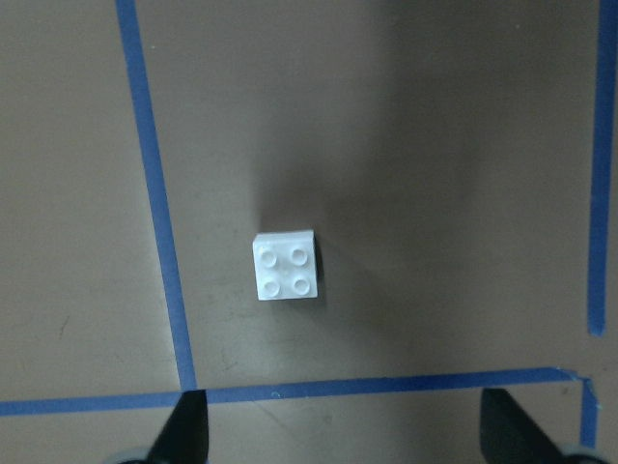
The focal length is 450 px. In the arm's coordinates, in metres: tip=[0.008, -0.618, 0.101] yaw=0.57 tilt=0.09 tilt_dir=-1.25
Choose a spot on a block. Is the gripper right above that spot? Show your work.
Block: pixel (288, 266)
Going straight down, the gripper lands at: (338, 299)
Error right in the picture ≈ -0.027 m
Error up in the picture ≈ 0.025 m
Picture right, in the arm's axes = (cos(yaw), sin(yaw)) = (cos(0.57), sin(0.57)) = (0.842, 0.540)
Picture up, in the arm's axes = (-sin(yaw), cos(yaw)) = (-0.540, 0.842)
Move = error right · picture right + error up · picture up = -0.027 · (0.842, 0.540) + 0.025 · (-0.540, 0.842) = (-0.036, 0.006) m
Goal = tip + move = (0.008, -0.618) + (-0.036, 0.006) = (-0.028, -0.612) m
Distance to move = √((-0.036)² + 0.006²) = 0.036 m
Lined up (within 0.02 m)? 0.036 ≥ 0.02, so no
